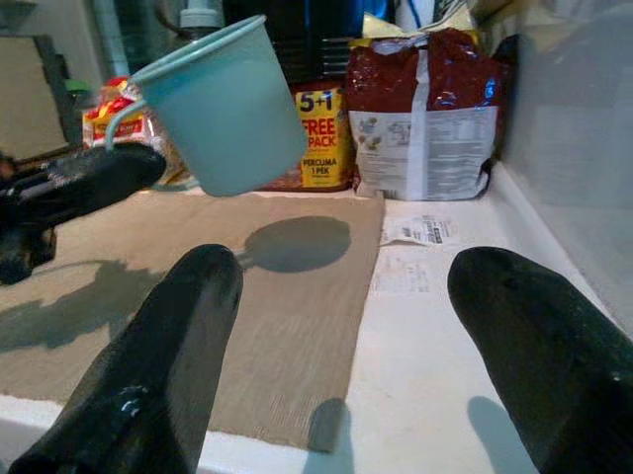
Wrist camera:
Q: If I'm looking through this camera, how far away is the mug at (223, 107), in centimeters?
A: Approximately 25.3 centimeters.
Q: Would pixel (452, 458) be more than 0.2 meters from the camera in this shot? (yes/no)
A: No
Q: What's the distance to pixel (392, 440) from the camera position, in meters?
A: Maybe 0.165 meters.
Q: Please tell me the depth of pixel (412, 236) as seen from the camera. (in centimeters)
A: It's roughly 35.4 centimeters from the lens.
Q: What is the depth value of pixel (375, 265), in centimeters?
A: The camera is 30.9 centimeters from pixel (375, 265).
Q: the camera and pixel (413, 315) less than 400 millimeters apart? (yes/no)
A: Yes
